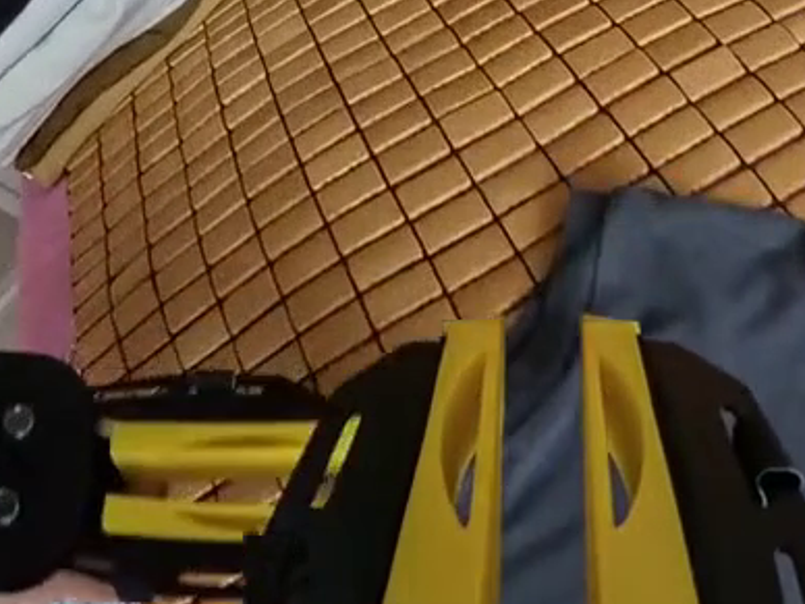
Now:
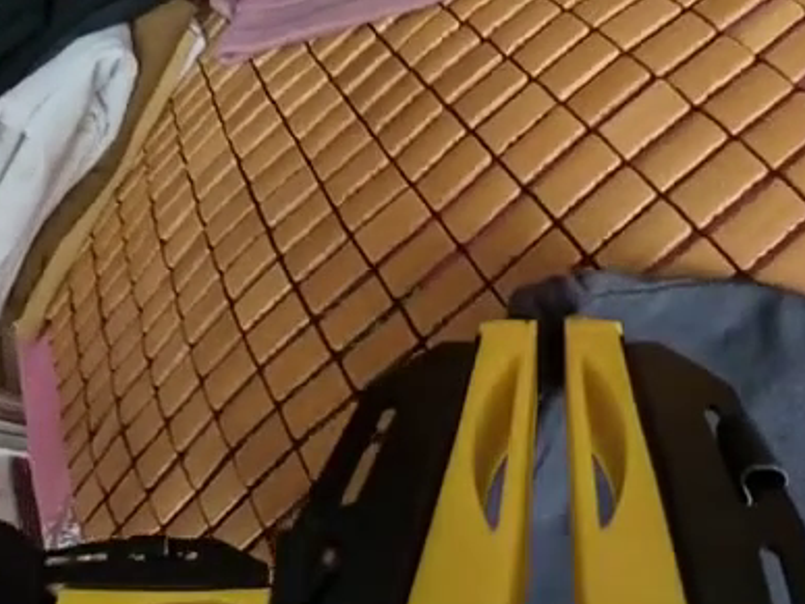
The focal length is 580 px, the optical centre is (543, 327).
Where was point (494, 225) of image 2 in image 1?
[573, 133]
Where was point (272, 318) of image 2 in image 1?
[346, 182]
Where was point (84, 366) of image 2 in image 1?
[109, 214]
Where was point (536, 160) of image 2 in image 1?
[614, 88]
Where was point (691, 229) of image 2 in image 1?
[740, 162]
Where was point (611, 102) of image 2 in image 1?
[681, 56]
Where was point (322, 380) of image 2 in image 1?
[393, 241]
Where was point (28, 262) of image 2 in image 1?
[59, 110]
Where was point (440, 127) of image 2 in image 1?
[529, 48]
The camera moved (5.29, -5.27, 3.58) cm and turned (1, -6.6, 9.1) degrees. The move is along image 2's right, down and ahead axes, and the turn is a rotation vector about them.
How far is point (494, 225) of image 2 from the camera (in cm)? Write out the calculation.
In image 1: (573, 133)
Lens distortion: small
Corrected for the turn = (573, 133) rotated by (-1, 6.6, -9.1) degrees = (609, 135)
Parallax in x = 609 - 494 = 115 px
Pixels from centre = 609 - 543 = 66 px
Depth = (focal length × move right - pixels from centre × move ahead) / parallax = (580 × 5.29 - 66 × 3.58) / 115 = (3068.2 - 236.28) / 115 = 2831.92 / 115 = 24.6 cm
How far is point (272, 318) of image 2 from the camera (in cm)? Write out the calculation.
In image 1: (346, 182)
Lens distortion: too large to triangulate
Depth by eye ≈ 27.1 cm
